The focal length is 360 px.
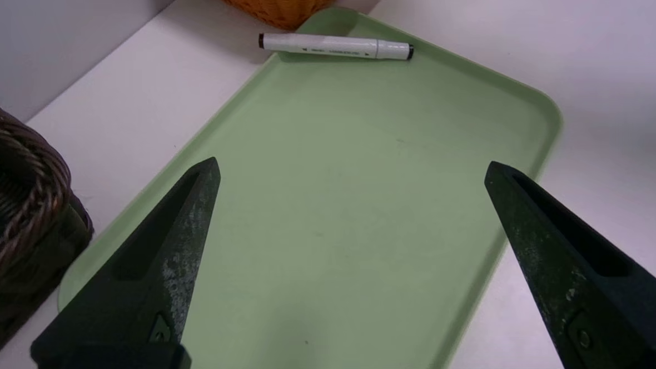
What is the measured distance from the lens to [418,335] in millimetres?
252

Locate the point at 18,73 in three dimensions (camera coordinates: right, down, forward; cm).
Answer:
(-28.3, -10.1, 32.0)

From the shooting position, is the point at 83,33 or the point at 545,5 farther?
the point at 545,5

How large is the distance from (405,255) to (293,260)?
0.09 m

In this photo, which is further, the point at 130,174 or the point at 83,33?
the point at 83,33

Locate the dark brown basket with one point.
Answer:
(19,203)

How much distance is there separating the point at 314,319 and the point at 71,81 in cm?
34.5

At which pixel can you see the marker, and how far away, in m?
(336, 46), 0.346 m

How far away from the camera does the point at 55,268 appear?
0.848 feet

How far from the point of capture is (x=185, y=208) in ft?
0.31

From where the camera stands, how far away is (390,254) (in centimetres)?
27.7

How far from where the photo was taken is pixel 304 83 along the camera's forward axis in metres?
0.35

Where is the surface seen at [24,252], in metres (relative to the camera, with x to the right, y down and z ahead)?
(-0.169, 0.038, 0.195)

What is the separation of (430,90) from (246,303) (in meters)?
0.25

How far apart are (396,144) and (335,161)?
5.6 centimetres

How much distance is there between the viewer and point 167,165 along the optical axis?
310 millimetres

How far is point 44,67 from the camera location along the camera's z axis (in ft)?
1.10

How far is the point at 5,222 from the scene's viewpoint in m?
0.29

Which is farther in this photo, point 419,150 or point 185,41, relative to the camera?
point 185,41
